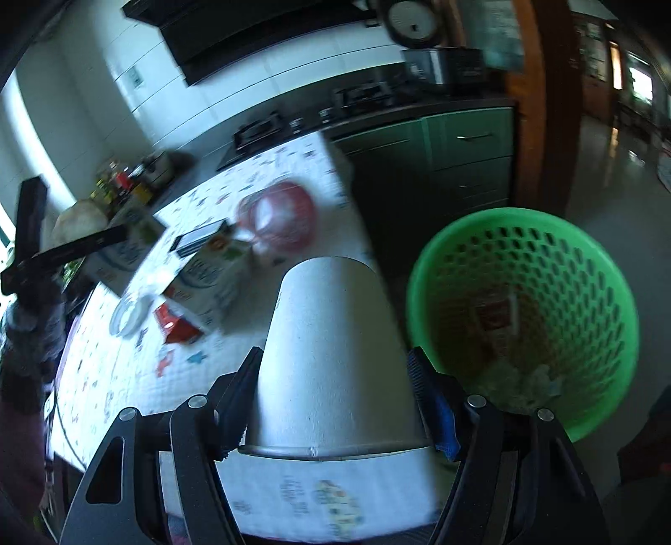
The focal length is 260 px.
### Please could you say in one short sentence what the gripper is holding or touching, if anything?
The gripper is holding an upside-down white cup between its fingers.

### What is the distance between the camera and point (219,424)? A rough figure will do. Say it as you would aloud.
six centimetres

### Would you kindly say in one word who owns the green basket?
Unknown

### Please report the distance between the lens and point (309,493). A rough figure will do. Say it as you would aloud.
fourteen centimetres

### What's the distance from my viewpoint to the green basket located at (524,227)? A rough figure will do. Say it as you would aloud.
twenty-six centimetres

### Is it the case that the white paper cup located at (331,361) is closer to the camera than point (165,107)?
yes

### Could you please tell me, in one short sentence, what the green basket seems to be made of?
The green basket seems to be made of plastic.

